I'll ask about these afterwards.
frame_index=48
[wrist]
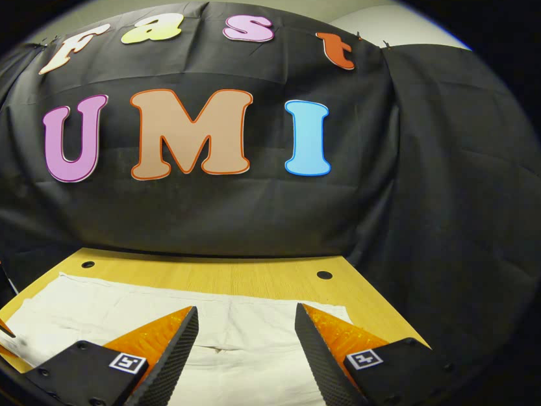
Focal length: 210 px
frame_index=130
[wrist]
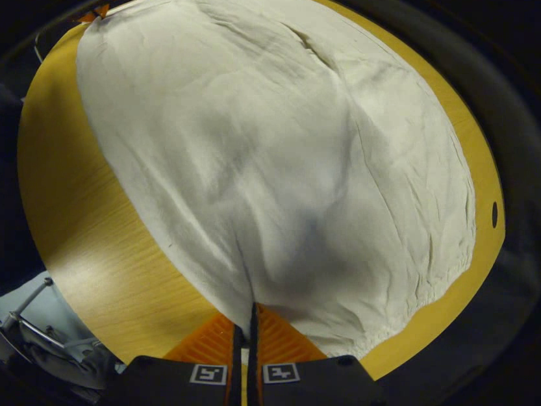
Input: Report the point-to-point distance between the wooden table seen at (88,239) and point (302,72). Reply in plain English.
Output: It's about 7.9 in.
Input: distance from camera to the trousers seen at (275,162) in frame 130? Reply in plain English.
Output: It's 4.5 in away.
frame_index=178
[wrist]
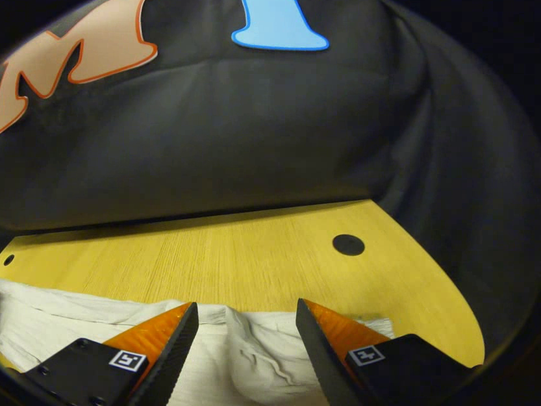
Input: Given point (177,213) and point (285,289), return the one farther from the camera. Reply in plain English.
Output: That's point (177,213).
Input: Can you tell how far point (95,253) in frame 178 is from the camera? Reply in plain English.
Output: That's 11.5 in.
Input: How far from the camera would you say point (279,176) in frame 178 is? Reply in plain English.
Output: That's 13.8 in.
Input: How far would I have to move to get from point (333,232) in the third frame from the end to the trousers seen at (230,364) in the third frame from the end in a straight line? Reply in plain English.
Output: It comes to 20.1 in.
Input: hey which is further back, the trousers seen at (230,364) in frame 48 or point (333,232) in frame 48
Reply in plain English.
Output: Point (333,232) in frame 48 is farther.
